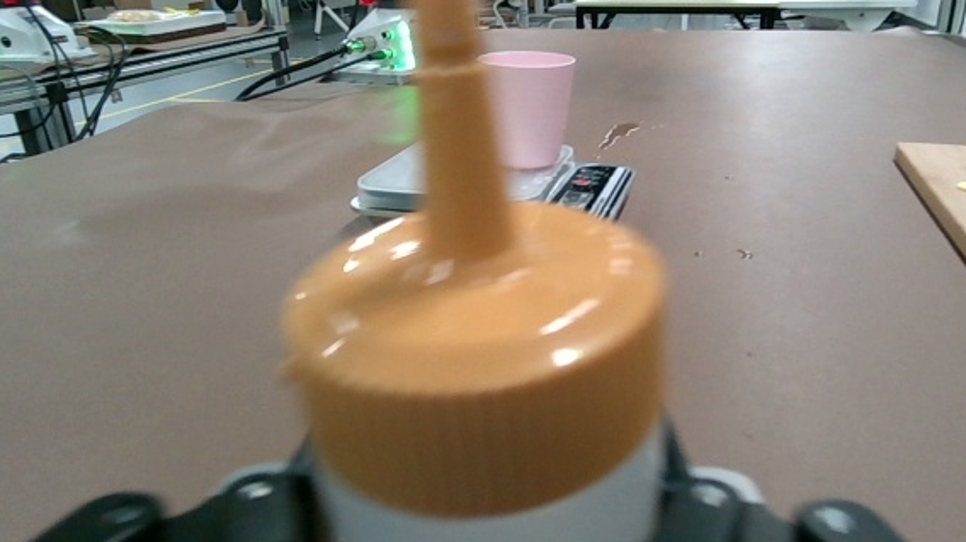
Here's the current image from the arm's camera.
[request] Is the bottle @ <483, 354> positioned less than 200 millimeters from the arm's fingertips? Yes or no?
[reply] yes
